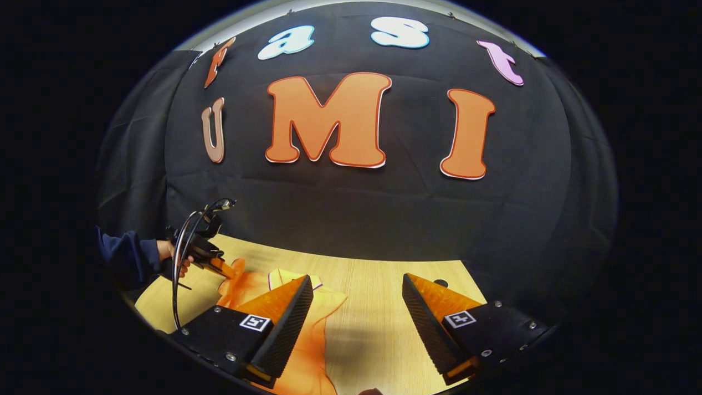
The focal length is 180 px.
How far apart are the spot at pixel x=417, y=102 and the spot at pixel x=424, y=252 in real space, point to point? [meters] Somewhere around 0.538 m.
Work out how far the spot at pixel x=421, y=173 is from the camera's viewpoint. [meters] It's roughly 0.442 m from the lens.
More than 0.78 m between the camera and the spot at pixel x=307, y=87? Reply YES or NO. NO.
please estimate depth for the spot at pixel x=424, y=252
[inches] Maybe 22.0 in.
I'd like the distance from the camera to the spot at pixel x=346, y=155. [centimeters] It's about 44.8 cm away.
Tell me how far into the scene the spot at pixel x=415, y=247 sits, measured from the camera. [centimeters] I'd estimate 55.1 cm.
